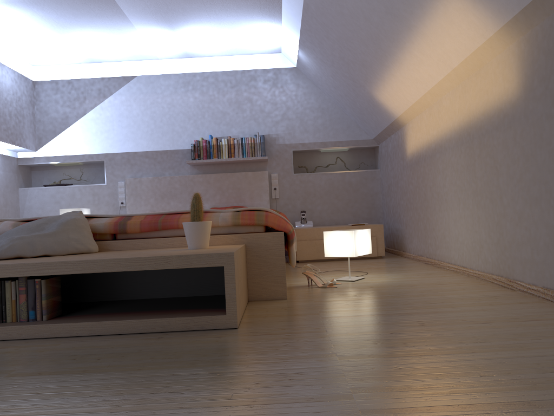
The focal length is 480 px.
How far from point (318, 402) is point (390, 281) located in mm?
1998

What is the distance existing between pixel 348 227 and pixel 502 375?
11.3 ft

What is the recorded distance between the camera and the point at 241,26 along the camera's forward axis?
4.81 meters

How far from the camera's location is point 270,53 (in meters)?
5.63

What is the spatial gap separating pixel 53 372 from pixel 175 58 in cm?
479

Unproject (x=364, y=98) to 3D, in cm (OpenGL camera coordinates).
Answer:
(86, 107, -469)

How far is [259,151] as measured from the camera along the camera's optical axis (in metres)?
5.42

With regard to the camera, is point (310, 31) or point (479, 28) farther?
point (310, 31)

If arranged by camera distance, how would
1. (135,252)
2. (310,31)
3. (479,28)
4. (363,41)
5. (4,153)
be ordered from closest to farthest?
1. (135,252)
2. (479,28)
3. (363,41)
4. (310,31)
5. (4,153)

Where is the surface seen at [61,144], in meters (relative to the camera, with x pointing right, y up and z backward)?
(-2.53, 0.75, -5.63)

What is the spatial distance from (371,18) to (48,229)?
2.45 meters

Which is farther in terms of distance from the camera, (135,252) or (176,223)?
(176,223)

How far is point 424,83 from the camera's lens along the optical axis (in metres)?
3.46

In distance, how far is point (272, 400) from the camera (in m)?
1.14

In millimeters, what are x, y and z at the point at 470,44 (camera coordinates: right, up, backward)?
(1072, 907, -2660)

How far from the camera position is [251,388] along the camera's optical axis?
1227mm

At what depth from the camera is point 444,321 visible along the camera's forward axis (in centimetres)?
185

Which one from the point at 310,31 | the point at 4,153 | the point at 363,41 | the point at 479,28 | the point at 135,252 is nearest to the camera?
the point at 135,252

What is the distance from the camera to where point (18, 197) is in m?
5.60

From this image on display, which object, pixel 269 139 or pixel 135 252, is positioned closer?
pixel 135 252

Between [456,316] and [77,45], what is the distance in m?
4.76

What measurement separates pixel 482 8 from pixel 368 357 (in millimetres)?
1845

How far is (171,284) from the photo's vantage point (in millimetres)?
2468
